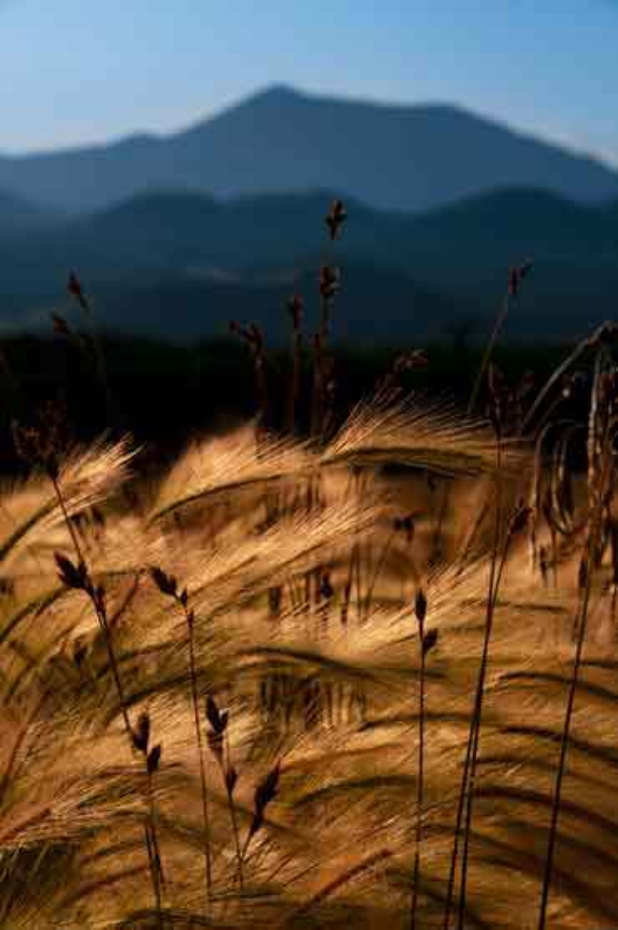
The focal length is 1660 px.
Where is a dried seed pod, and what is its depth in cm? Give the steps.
Pixel: (264, 797)
Edge pixels: (249, 837), (278, 762)
Size in pixels = √((278 - 249)² + (837 - 762)²) = 80 px
True size ≈ 2.8 cm
Distance from the camera = focal length × true size / size in pixels = 1660 × 2.8 / 80 = 58.1 cm
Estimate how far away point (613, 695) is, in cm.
72.6
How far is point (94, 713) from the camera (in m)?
0.718
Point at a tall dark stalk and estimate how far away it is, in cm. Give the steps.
Pixel: (181, 598)
Edge pixels: (171, 575), (207, 909)
Size in pixels = √((207 - 171)² + (909 - 575)²) = 336 px
True size ≈ 11.7 cm
Distance from the camera = focal length × true size / size in pixels = 1660 × 11.7 / 336 = 57.8 cm
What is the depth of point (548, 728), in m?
0.705
